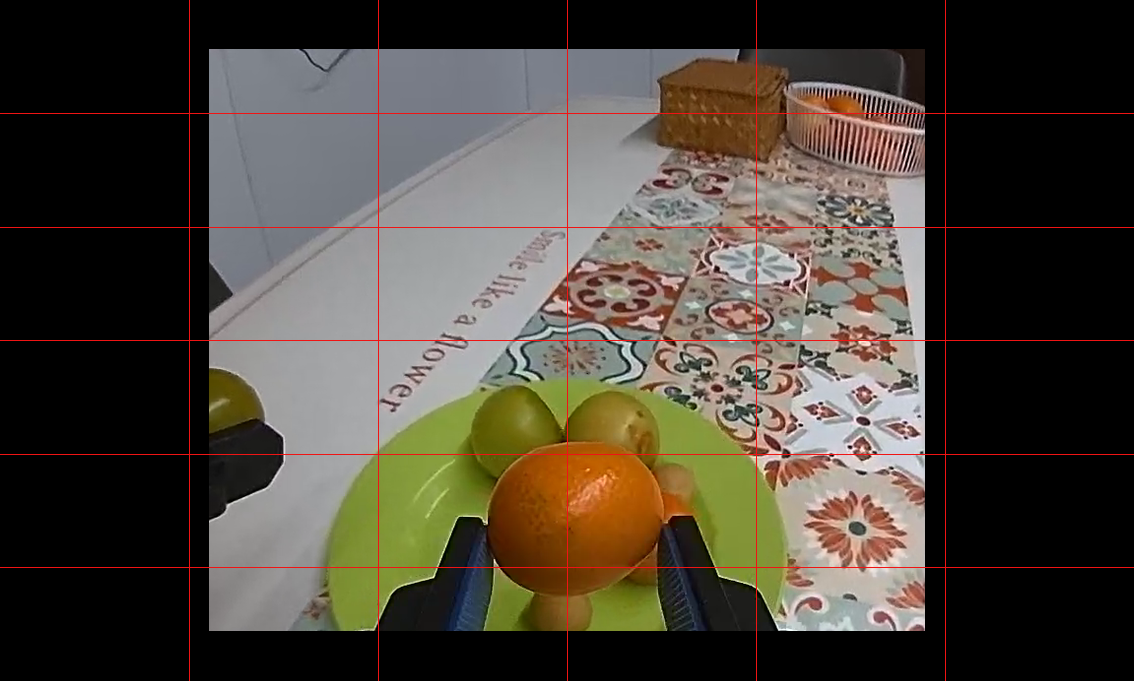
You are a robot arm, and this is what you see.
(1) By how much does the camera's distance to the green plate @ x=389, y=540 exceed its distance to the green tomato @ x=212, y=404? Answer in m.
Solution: around 0.142m
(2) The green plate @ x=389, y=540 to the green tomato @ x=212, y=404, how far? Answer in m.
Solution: around 0.164m
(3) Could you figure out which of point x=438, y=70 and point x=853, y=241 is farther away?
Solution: point x=438, y=70
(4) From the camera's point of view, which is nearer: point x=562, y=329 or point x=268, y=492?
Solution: point x=268, y=492
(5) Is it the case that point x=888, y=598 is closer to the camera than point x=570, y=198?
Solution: yes
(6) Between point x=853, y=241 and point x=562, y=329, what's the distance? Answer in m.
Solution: around 0.320m
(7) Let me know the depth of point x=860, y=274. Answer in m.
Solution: around 0.497m
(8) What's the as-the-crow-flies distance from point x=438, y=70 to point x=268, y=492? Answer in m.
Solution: around 1.388m
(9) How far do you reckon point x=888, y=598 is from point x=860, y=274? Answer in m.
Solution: around 0.330m
